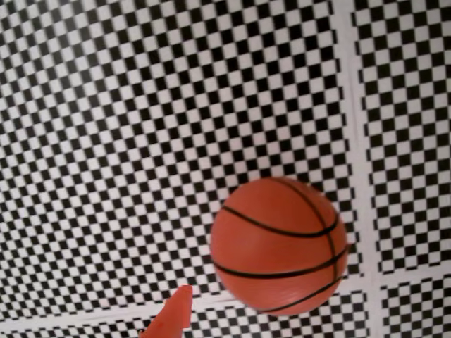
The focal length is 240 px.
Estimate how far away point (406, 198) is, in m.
0.143
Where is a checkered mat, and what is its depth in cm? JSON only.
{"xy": [105, 141], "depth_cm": 15.1}
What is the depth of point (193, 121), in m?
0.143
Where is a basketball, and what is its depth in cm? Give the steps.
Location: (279, 242)
Edges: (241, 301), (317, 191)
Span in pixels = √((317 - 241)² + (301 - 191)²) = 134 px
True span ≈ 5.7 cm
Depth = focal length × true span / span in pixels = 240 × 5.7 / 134 = 10.2 cm
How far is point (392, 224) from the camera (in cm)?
14.7
